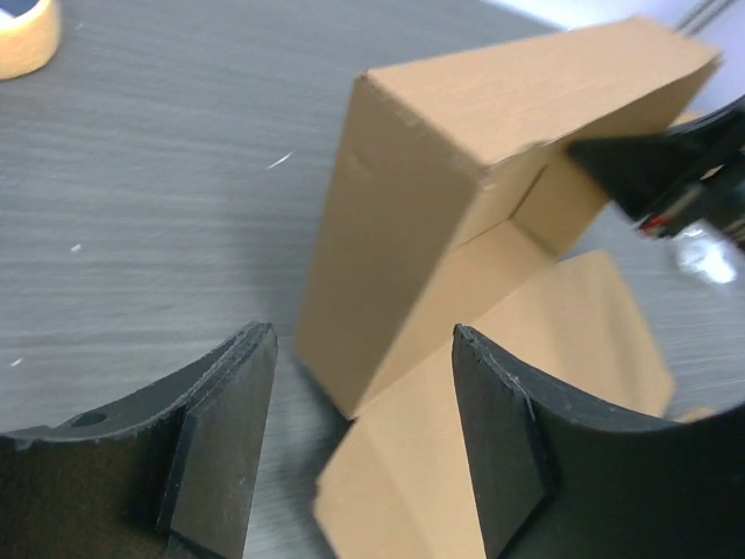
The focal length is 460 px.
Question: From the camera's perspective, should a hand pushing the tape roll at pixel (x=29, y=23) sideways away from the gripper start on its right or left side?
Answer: right

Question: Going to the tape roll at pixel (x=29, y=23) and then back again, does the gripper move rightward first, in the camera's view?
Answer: no

